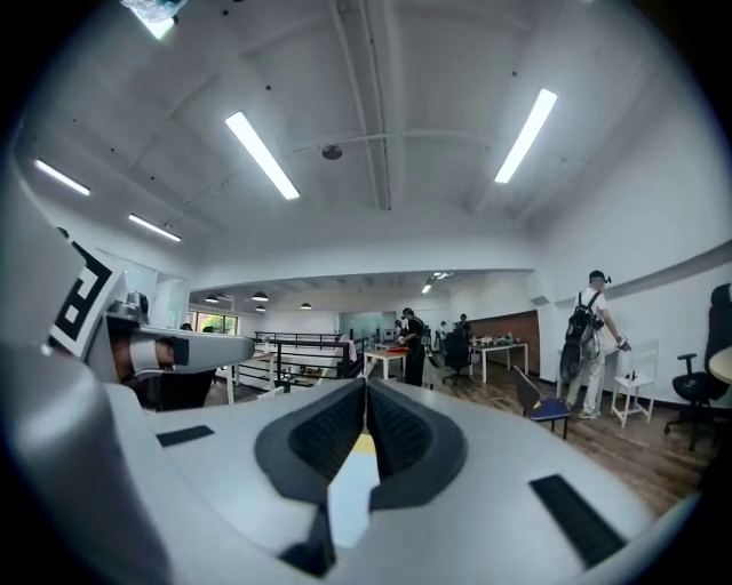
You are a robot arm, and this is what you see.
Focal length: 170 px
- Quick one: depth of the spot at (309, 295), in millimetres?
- I'd estimate 6127 millimetres.
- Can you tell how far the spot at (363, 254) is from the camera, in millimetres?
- About 3088 millimetres from the camera.
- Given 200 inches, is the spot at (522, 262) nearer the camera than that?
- yes
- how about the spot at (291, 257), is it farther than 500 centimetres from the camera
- no
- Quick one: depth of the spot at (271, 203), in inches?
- Around 121 inches.
